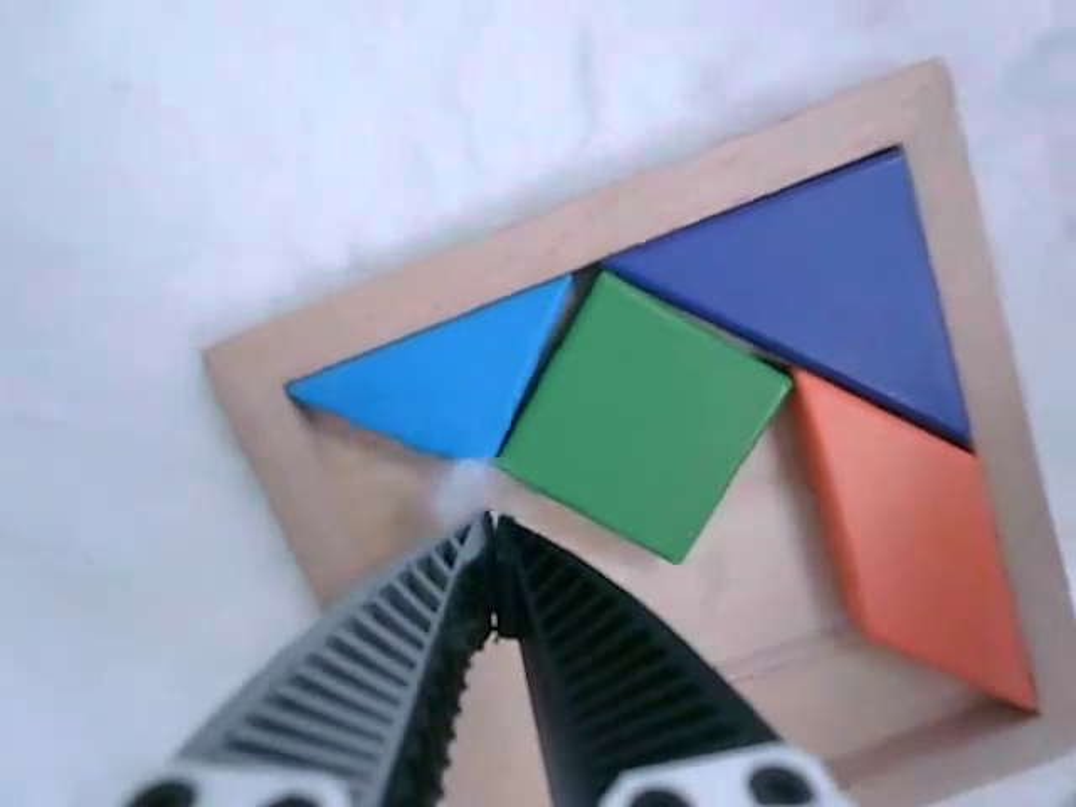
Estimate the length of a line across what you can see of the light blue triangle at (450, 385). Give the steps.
Physical size ~ 2.1 cm
Edge pixels: (429, 329), (478, 458)
Size in pixels = sqrt((478 - 429)**2 + (458 - 329)**2) = 138 px
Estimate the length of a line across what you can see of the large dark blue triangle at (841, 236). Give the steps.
Physical size ~ 3.3 cm
Edge pixels: (782, 359), (882, 152)
Size in pixels = sqrt((882 - 782)**2 + (359 - 152)**2) = 230 px
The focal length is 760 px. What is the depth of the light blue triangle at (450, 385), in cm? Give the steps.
Depth = focal length * physical size / size in pixels = 760 * 2.1 / 138 = 11.6 cm
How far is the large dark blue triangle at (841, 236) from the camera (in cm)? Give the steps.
Depth = focal length * physical size / size in pixels = 760 * 3.3 / 230 = 10.9 cm
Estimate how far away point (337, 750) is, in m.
0.080
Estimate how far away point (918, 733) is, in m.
0.135
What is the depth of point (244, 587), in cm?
13.0
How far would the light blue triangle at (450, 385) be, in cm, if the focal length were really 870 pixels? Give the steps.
Depth = focal length * physical size / size in pixels = 870 * 2.1 / 138 = 13.2 cm
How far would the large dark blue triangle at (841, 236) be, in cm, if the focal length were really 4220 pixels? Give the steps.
Depth = focal length * physical size / size in pixels = 4220 * 3.3 / 230 = 60.5 cm
